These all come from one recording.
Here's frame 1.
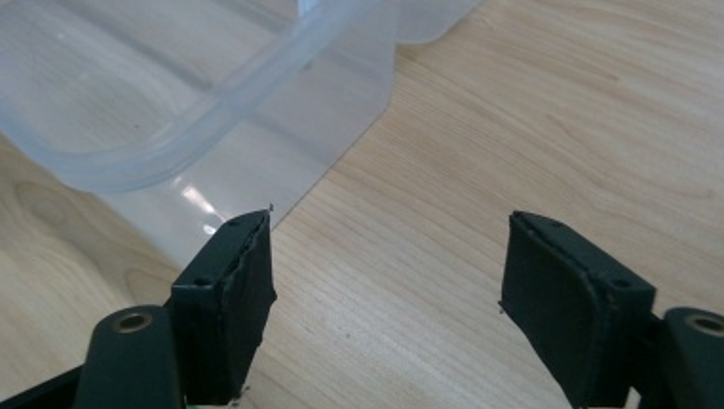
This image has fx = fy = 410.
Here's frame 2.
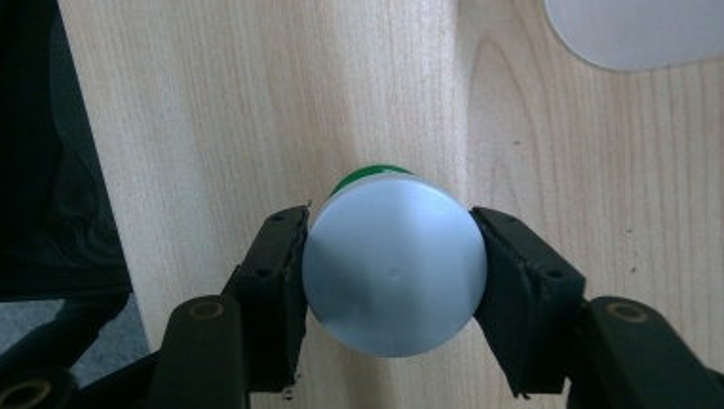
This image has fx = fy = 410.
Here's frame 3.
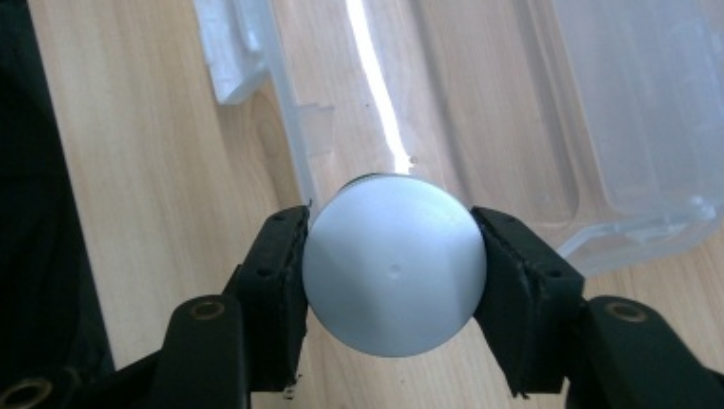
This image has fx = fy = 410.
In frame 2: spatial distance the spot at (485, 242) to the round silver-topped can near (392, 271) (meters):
0.022
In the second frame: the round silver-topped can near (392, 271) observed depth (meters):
0.086
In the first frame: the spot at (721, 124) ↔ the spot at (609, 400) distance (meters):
0.276
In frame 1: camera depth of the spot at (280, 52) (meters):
0.150
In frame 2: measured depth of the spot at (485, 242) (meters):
0.090
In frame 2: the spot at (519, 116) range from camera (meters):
0.137
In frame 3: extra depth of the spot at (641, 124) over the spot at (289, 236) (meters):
0.210
